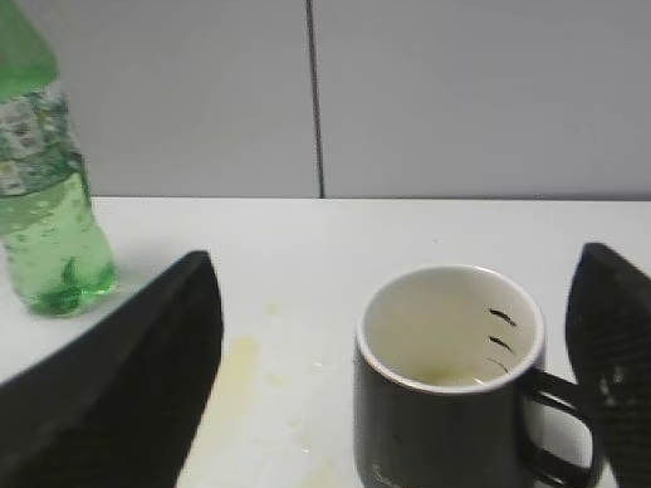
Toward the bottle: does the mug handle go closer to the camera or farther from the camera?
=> farther
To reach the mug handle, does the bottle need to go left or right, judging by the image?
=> right
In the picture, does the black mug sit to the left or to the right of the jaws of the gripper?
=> right
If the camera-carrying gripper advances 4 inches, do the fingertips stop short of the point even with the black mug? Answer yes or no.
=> yes
